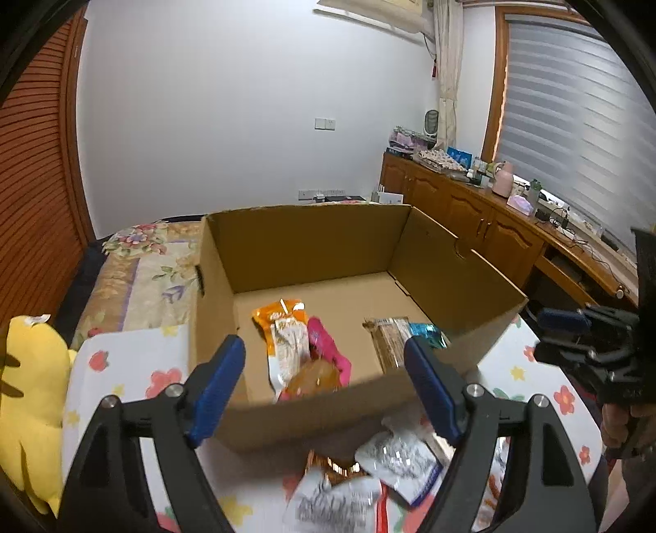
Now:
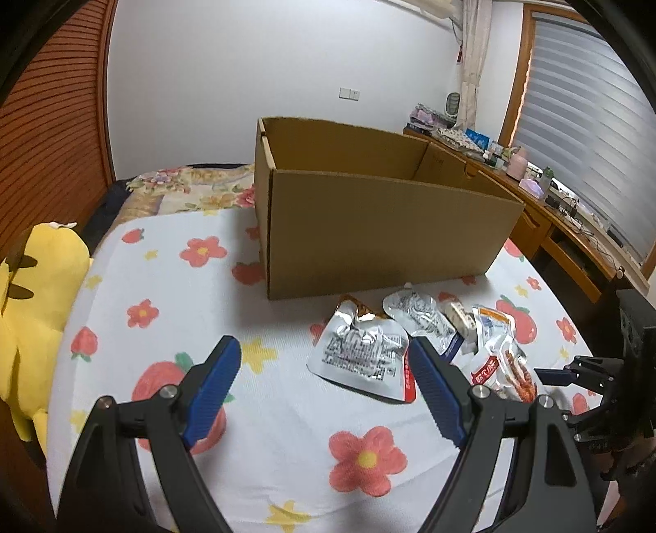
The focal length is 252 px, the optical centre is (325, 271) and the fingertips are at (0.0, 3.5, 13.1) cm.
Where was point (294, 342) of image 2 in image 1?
[268, 498]
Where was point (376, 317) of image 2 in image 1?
[347, 476]
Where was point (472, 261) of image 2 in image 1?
[463, 364]
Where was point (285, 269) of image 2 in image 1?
[248, 439]
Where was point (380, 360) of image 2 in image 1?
[350, 518]
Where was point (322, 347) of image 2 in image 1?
[294, 507]
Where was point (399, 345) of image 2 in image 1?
[370, 501]
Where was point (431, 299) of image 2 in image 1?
[410, 434]
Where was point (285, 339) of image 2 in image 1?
[259, 495]
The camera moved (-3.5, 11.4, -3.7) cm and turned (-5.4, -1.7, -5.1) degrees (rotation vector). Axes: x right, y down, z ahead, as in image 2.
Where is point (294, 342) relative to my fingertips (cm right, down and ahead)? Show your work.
In image 1: (268, 498)
Lens distortion: too large to triangulate
Estimated depth ≈ 19.7 cm
Right of the camera ≈ -2.5 cm
Down from the camera ≈ 5.8 cm
From the fingertips = (right, down, depth) - fingertips = (-2.5, 5.8, 19.7) - (0.0, 3.5, 13.1) = (-2.5, 2.3, 6.6) cm
Between the fingers? no
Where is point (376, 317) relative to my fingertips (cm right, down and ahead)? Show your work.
In image 1: (347, 476)
Lens distortion: too large to triangulate
Estimated depth ≈ 20.5 cm
Right of the camera ≈ 4.3 cm
Down from the camera ≈ 3.9 cm
From the fingertips = (right, down, depth) - fingertips = (4.3, 3.9, 20.5) - (0.0, 3.5, 13.1) = (4.3, 0.4, 7.4) cm
Between the fingers? no
